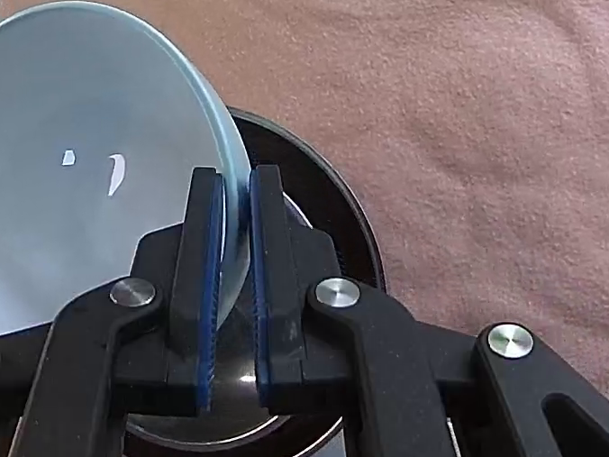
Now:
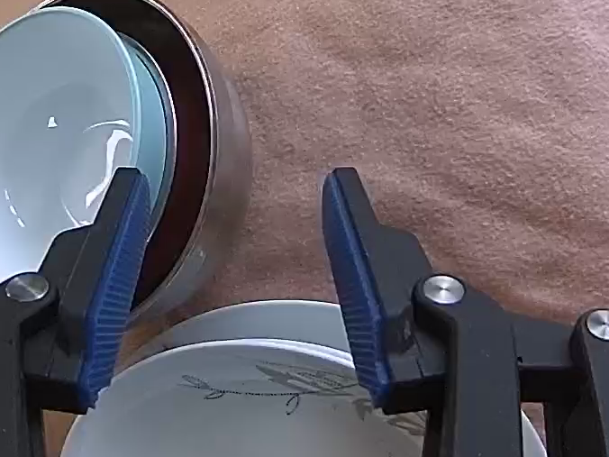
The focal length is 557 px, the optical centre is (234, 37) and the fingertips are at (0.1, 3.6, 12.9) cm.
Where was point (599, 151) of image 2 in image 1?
out of view
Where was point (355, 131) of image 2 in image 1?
[465, 250]
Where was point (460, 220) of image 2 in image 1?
[559, 337]
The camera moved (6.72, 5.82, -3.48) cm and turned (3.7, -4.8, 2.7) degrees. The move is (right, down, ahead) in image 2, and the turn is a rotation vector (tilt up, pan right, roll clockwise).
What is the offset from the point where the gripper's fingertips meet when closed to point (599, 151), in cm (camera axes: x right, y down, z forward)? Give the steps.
In image 1: out of view, so can't triangulate
Estimated depth ≈ 17.3 cm
Right of the camera ≈ 13.7 cm
Down from the camera ≈ 4.3 cm
Offset = (right, down, depth) − fingertips = (13.7, 4.3, 17.3) − (0.1, 3.6, 12.9) = (13.6, 0.7, 4.4) cm
Between the fingers? no
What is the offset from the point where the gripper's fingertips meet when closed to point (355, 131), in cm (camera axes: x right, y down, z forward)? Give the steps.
In image 1: (465, 250)
Lens distortion: too large to triangulate
Estimated depth ≈ 22.7 cm
Right of the camera ≈ 5.1 cm
Down from the camera ≈ 3.9 cm
Offset = (right, down, depth) − fingertips = (5.1, 3.9, 22.7) − (0.1, 3.6, 12.9) = (5.0, 0.3, 9.8) cm
Between the fingers? no
